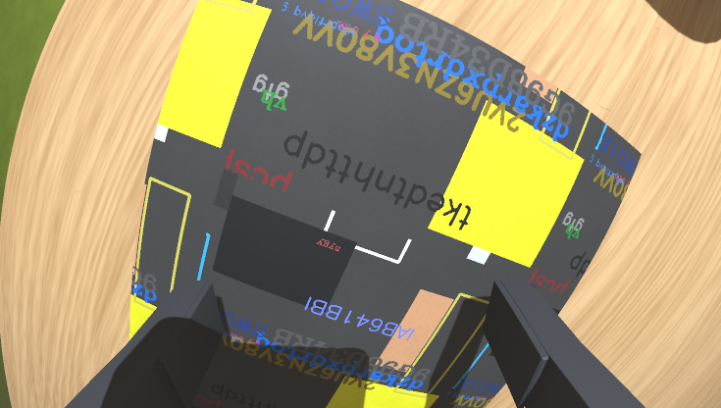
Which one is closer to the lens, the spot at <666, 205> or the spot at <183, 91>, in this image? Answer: the spot at <183, 91>
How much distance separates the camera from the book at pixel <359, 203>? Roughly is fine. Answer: approx. 90 mm
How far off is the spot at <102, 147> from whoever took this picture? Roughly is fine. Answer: approx. 89 mm
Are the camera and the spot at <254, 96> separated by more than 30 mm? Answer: yes
